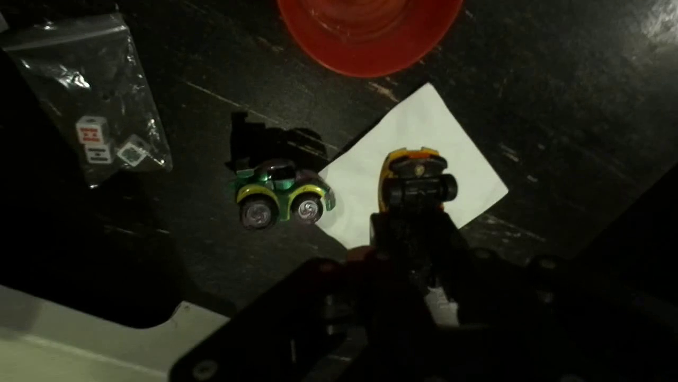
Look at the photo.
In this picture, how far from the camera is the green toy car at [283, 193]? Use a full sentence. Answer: The green toy car at [283, 193] appears at a camera distance of 30.9 centimeters.
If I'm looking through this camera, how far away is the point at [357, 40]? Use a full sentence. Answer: Seen from the camera, the point at [357, 40] lies at a depth of 28.8 centimeters.
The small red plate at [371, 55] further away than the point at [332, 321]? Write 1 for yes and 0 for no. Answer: 1
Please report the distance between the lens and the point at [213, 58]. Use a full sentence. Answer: The point at [213, 58] lies at roughly 28.7 centimeters from the camera.
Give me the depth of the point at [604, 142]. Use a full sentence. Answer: The point at [604, 142] has a depth from the camera of 38.9 centimeters.
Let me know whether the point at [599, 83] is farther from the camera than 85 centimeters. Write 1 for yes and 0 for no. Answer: 0
